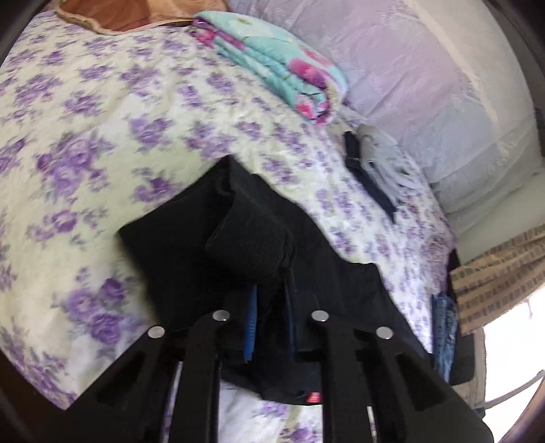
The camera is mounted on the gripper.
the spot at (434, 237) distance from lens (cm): 79.0
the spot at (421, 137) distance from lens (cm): 66.4
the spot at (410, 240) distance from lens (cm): 66.6
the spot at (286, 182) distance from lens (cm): 27.5
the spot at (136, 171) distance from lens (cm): 14.7
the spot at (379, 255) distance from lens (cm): 41.2
